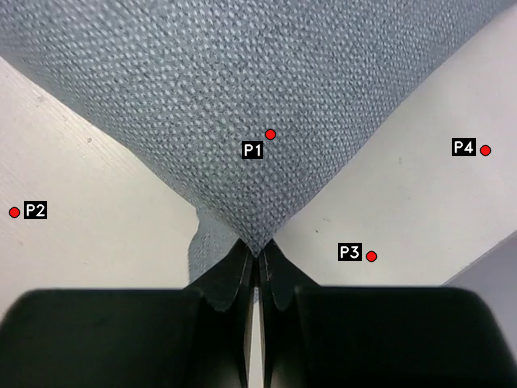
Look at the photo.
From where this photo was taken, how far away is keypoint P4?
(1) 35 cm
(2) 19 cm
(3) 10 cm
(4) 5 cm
(1)
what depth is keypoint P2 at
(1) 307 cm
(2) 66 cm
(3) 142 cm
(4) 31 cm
(4)
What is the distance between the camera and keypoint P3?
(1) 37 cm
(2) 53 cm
(1)
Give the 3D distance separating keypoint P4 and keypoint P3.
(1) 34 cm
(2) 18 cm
(2)
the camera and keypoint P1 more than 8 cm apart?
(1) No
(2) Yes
(2)
